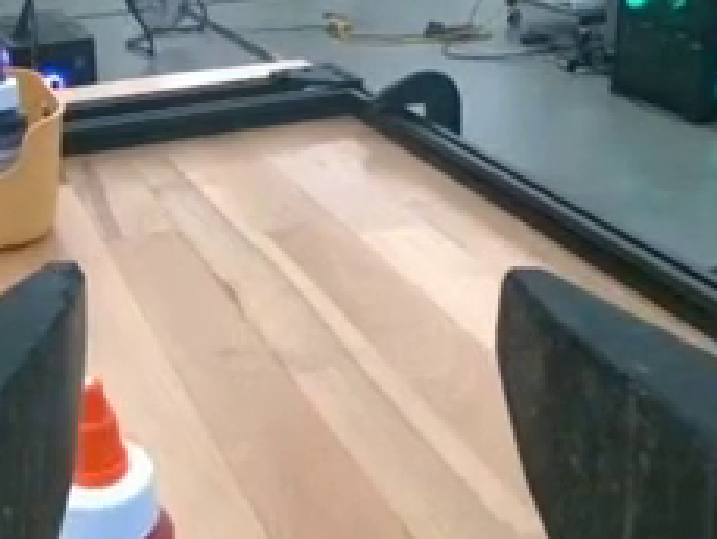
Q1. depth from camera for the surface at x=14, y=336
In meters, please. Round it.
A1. 0.08m.

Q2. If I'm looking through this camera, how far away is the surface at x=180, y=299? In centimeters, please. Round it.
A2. Around 54cm.

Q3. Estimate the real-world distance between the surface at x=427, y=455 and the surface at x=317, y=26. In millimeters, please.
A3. I'd say 3847mm.

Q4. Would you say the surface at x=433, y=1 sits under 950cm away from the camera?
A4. yes

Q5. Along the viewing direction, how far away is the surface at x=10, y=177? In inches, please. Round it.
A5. Approximately 22in.

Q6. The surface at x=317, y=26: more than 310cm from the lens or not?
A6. yes

